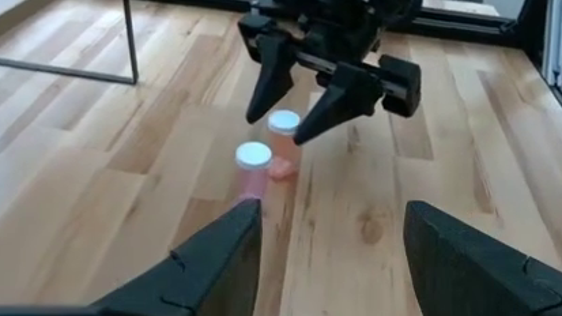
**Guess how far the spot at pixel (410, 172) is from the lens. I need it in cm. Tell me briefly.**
The z-distance from the camera to the spot at pixel (410, 172) is 41.9cm.

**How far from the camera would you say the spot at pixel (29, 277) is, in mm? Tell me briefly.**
The camera is separated from the spot at pixel (29, 277) by 308mm.

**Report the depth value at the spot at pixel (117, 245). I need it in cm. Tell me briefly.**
The range from the camera to the spot at pixel (117, 245) is 33.4cm.

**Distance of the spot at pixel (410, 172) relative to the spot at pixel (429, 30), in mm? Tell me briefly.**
Straight-line distance, the spot at pixel (429, 30) to the spot at pixel (410, 172): 340mm.

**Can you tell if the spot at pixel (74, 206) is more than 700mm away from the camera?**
No.

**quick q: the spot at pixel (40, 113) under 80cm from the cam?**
Yes.

